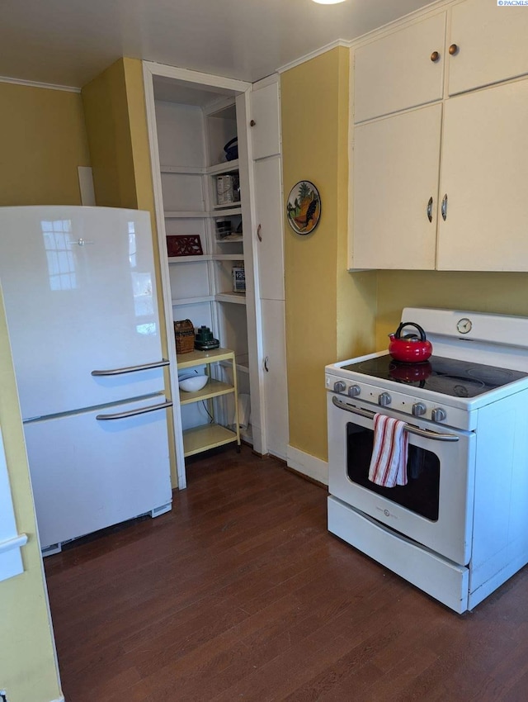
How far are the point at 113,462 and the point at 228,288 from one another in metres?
1.62

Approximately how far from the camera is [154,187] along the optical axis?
256 centimetres

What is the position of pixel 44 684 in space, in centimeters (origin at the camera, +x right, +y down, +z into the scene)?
(-66, 100, 144)

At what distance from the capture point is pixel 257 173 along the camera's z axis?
2857mm

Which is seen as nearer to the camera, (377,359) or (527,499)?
(527,499)

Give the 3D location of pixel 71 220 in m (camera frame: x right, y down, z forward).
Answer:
(-0.84, -0.57, 2.09)

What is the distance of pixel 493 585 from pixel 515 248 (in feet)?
4.39

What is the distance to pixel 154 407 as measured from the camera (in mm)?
2449

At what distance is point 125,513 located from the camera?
2457 mm

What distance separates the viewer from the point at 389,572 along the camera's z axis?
2.08 m

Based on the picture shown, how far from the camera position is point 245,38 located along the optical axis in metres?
2.18

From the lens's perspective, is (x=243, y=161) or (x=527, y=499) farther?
(x=243, y=161)

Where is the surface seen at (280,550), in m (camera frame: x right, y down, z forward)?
(0.08, 0.94, 2.26)

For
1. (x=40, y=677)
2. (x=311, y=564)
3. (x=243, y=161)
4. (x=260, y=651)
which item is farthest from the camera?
(x=243, y=161)

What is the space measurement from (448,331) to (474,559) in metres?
1.00

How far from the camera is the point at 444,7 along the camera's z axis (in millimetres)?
1894

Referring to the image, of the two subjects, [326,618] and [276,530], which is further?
[276,530]

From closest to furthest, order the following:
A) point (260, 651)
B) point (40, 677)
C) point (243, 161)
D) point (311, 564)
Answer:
1. point (40, 677)
2. point (260, 651)
3. point (311, 564)
4. point (243, 161)

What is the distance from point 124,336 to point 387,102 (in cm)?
163

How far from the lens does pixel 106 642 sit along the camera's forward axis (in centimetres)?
179

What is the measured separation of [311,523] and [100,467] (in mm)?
1095

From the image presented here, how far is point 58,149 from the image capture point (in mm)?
2770

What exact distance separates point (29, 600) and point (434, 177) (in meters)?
2.14
